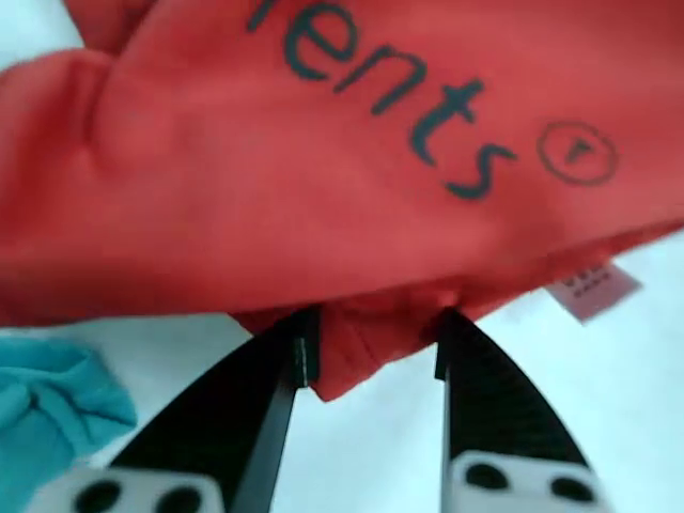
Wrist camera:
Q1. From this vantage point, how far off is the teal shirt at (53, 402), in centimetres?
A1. 11.7

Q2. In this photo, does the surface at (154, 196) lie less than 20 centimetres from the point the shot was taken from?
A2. Yes.

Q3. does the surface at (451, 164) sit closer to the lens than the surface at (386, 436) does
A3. Yes.

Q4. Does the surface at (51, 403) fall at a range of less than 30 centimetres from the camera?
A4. Yes.

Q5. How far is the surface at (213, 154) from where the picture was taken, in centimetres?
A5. 11.1

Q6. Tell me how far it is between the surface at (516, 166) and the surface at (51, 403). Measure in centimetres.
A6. 12.7

